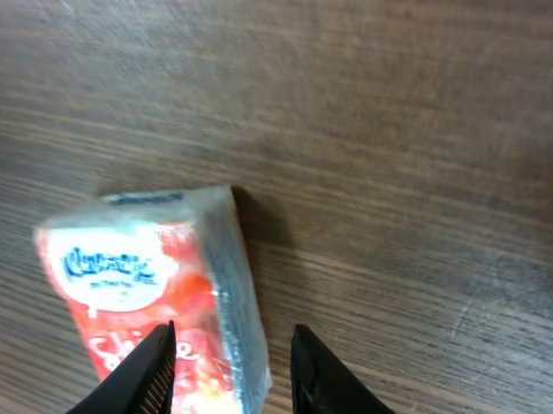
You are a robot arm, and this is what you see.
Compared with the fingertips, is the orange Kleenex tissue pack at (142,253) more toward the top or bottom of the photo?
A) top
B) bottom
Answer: A
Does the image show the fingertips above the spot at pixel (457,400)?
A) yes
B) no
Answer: A
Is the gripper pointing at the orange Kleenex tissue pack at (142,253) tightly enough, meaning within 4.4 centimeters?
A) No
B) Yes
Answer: B
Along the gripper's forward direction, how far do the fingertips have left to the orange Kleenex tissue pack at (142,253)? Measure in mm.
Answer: 9 millimeters
